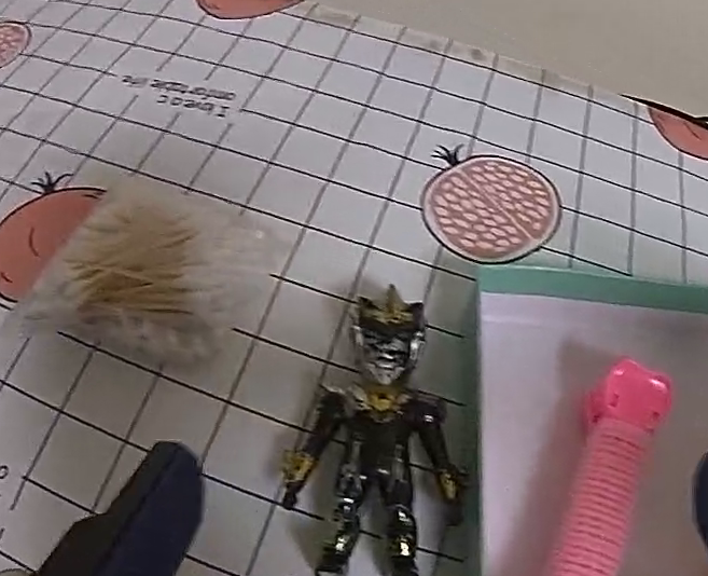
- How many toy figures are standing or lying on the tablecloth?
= There is one toy figure on the tablecloth.
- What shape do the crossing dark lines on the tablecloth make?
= The crossing lines make a grid of four-sided boxes.
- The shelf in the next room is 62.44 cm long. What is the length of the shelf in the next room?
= 62.44 cm
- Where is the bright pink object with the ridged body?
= It is inside the box with the green rim.
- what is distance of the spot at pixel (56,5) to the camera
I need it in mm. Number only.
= 375
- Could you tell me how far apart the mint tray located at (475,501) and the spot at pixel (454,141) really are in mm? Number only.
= 191
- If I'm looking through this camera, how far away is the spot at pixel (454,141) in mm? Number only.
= 325
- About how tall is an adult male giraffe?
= An adult male giraffe is about 5 to 5.5 metres tall.
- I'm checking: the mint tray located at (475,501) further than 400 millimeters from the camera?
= No.
